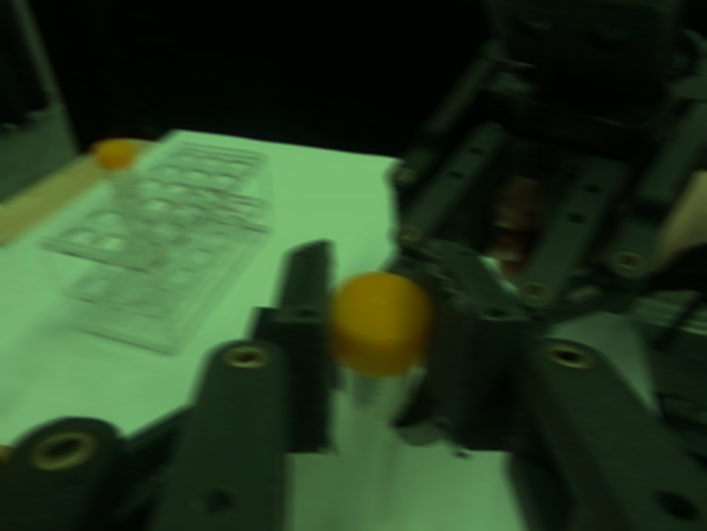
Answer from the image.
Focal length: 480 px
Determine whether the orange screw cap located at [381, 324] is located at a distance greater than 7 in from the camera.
No.

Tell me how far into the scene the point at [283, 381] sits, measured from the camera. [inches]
~2.5 in.

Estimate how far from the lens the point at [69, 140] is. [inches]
~82.1 in.

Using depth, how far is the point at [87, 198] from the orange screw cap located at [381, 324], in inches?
~18.5 in.

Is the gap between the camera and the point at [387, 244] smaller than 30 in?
Yes.

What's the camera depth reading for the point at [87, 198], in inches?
~18.3 in.

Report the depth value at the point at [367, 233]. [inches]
~16.6 in.

